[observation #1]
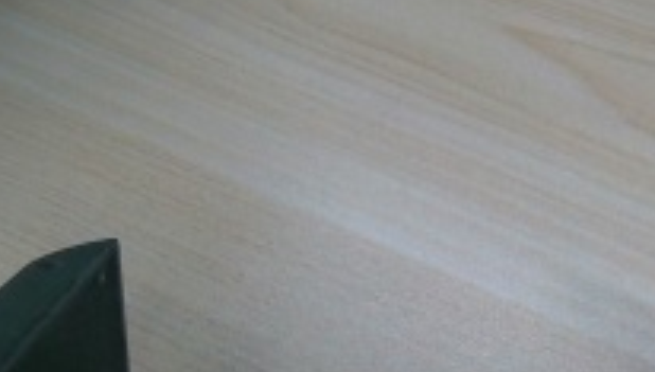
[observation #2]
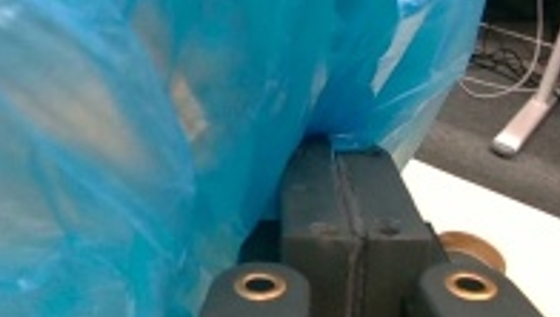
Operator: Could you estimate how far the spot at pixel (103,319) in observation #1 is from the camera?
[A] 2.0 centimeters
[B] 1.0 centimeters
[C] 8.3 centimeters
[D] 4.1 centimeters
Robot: [C] 8.3 centimeters
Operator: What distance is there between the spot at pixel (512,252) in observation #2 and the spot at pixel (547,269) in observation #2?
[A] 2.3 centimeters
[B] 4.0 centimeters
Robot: [A] 2.3 centimeters
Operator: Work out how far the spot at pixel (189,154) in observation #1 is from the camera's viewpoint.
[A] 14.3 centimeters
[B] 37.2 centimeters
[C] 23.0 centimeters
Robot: [A] 14.3 centimeters
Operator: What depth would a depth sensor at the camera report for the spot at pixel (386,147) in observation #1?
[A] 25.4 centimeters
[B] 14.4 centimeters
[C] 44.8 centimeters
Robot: [B] 14.4 centimeters
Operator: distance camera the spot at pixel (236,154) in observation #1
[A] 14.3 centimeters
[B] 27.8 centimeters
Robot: [A] 14.3 centimeters
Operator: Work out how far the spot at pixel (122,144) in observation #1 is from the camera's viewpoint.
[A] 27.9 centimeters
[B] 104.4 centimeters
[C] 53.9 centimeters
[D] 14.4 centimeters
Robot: [D] 14.4 centimeters
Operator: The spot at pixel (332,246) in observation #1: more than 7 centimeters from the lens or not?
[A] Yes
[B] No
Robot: [A] Yes
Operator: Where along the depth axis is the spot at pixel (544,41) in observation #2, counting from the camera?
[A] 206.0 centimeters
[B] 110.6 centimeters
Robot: [A] 206.0 centimeters
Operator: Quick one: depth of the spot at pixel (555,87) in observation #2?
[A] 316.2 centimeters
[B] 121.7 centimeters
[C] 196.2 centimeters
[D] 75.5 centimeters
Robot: [C] 196.2 centimeters
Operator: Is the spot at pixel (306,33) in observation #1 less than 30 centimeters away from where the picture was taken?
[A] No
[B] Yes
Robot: [B] Yes
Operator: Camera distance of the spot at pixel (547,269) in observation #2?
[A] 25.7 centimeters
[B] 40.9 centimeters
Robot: [B] 40.9 centimeters
